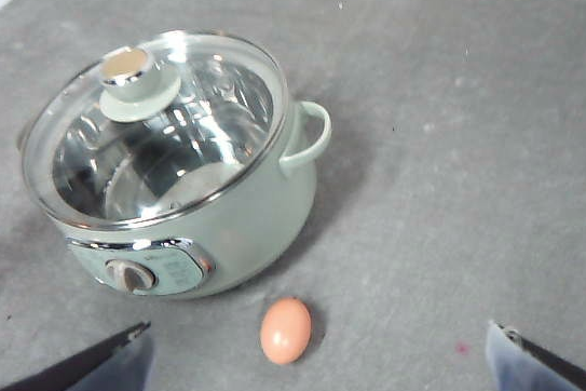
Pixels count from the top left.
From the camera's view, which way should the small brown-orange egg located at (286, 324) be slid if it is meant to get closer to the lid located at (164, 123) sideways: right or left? left
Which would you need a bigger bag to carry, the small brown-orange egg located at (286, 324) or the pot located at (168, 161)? the pot
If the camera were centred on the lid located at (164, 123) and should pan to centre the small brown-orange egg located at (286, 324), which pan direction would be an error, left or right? left
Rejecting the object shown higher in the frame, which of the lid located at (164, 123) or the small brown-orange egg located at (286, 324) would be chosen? the small brown-orange egg
